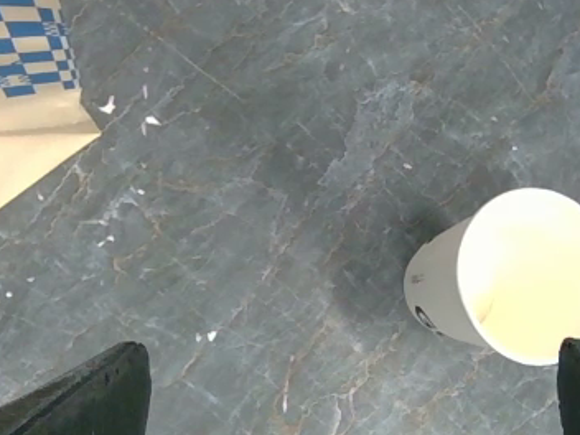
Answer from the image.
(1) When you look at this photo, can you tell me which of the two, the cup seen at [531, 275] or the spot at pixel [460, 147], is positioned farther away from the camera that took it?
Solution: The spot at pixel [460, 147].
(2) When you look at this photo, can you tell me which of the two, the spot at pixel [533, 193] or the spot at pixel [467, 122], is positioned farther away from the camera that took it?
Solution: The spot at pixel [467, 122].
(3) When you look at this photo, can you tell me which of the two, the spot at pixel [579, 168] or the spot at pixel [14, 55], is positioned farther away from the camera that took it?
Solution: The spot at pixel [579, 168].
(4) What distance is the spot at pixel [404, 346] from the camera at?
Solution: Approx. 43.8 centimetres.
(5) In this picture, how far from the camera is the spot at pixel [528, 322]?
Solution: Approx. 38.3 centimetres.
